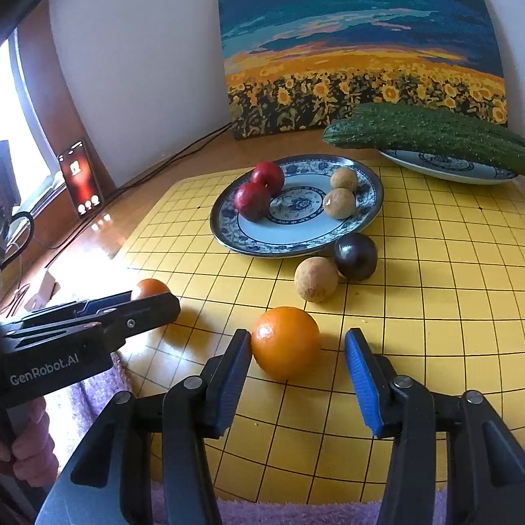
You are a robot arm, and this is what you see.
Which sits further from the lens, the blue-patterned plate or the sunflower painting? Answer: The sunflower painting
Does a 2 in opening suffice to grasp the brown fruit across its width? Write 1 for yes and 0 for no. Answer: 1
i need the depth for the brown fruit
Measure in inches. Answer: About 5.3 in
